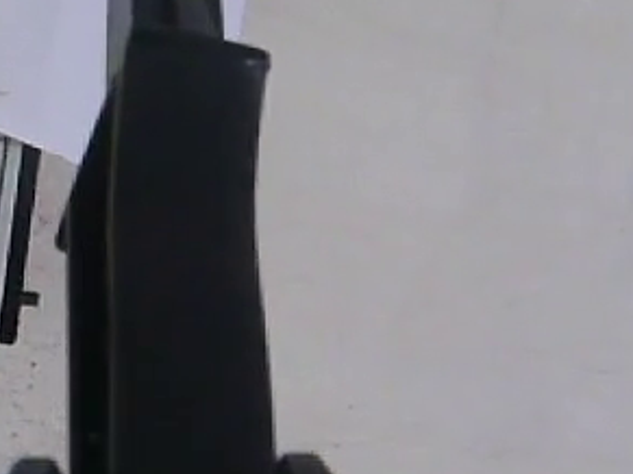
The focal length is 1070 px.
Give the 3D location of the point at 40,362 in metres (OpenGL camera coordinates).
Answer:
(-0.083, -0.038, -0.316)

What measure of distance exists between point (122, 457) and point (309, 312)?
24.2 cm

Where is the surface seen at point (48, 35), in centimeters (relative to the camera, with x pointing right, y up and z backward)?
(-7.1, 5.4, -28.0)

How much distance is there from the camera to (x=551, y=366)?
0.372 m

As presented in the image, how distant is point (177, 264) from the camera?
116 mm

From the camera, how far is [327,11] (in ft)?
1.137

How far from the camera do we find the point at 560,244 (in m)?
0.373

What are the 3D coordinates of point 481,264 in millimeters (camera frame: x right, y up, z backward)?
(54, -9, -364)

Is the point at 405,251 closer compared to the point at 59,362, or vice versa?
the point at 59,362

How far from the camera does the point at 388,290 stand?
353 mm

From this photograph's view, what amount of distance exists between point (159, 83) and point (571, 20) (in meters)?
0.272

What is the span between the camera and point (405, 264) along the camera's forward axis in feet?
1.164

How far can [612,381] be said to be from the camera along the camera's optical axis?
1.244 feet

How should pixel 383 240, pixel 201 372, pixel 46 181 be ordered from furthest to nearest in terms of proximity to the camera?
pixel 383 240 → pixel 46 181 → pixel 201 372

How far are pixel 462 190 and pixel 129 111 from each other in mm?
247

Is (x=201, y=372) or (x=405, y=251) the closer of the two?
(x=201, y=372)

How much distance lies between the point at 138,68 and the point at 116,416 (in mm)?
45

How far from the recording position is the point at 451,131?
1.183 ft

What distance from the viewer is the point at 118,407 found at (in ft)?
0.346

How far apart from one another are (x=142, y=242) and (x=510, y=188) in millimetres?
265

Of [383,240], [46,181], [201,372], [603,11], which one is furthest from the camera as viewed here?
[603,11]

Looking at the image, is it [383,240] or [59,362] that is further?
[383,240]

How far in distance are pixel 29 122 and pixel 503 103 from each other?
164 mm
